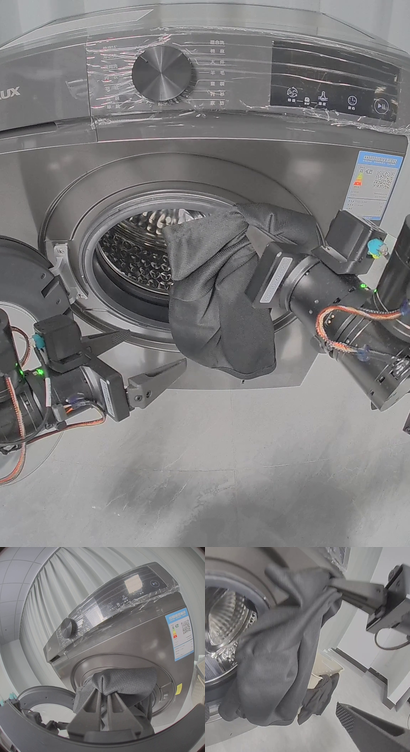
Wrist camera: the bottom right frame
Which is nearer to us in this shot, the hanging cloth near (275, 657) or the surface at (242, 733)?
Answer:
the hanging cloth near (275, 657)
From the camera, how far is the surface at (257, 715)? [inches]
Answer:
6.4 in
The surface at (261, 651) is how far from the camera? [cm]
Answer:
14.0 cm
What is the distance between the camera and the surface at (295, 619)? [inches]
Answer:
5.7 in
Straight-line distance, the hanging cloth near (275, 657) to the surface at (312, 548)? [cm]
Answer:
23.3 cm
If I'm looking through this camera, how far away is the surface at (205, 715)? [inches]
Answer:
3.1 in
